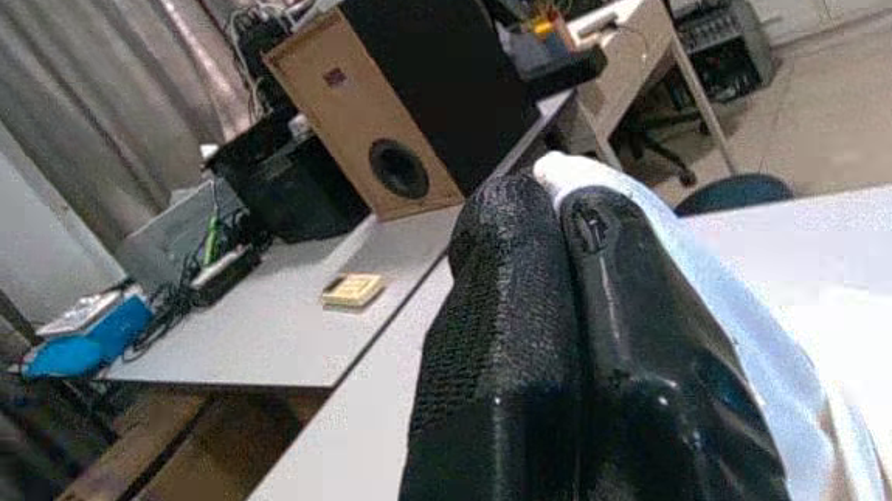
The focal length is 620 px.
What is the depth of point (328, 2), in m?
0.91
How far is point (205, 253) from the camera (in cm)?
123.3
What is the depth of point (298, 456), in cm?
58.7
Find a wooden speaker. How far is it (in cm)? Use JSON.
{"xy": [401, 78], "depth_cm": 87.7}
